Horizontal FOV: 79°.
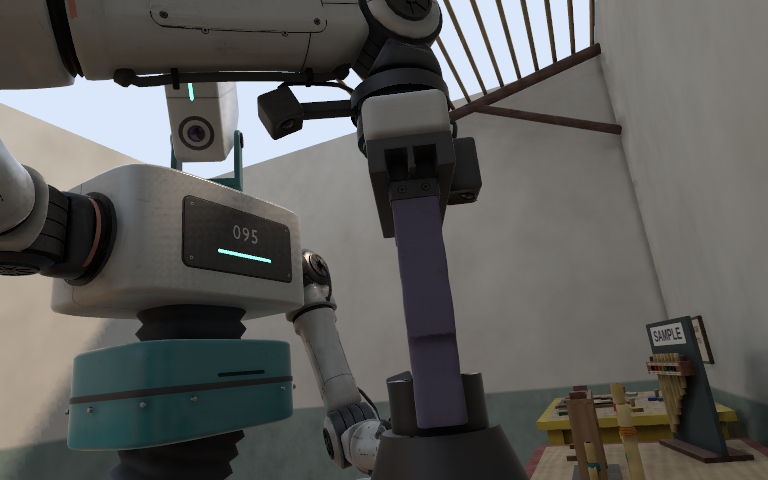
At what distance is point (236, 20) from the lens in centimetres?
27.6

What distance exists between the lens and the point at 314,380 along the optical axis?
289.2 centimetres

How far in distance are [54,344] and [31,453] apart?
1.735 feet

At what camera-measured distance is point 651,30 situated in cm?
141.6

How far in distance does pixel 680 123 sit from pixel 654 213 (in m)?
0.77

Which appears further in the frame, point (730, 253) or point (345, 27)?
point (730, 253)

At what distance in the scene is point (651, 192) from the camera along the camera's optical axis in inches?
77.21

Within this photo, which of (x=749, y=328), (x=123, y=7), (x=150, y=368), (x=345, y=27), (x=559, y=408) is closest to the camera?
(x=123, y=7)

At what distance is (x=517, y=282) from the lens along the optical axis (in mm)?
2524

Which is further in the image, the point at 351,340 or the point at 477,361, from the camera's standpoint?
the point at 351,340

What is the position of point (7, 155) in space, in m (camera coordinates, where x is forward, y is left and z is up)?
(0.380, 0.307, 0.069)

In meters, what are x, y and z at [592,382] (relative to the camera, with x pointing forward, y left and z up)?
(2.281, -1.019, -0.696)

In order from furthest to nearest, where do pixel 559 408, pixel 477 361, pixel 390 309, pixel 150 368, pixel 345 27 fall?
pixel 390 309 > pixel 477 361 > pixel 559 408 > pixel 150 368 > pixel 345 27

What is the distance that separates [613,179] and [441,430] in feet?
8.27

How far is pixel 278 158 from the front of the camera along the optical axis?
11.107 feet

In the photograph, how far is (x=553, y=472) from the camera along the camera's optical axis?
1.09 m

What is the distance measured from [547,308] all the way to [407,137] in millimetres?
2377

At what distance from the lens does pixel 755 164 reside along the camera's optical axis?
2.925 feet

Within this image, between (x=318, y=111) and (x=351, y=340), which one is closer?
(x=318, y=111)

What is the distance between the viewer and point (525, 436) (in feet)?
7.71

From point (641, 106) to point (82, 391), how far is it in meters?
1.95

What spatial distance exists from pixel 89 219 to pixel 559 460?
1.20m

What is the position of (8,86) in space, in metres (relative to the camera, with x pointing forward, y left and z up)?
(0.261, 0.210, 0.086)
